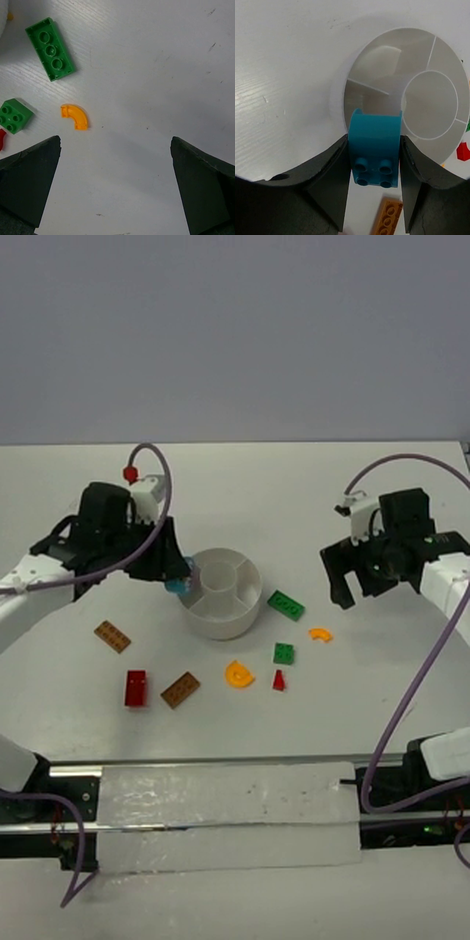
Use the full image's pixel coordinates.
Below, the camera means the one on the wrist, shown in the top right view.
**In 3D, how far are the fingertips from the teal brick seen at (375, 149) in cm? No need to be exact. Digits only.**
2

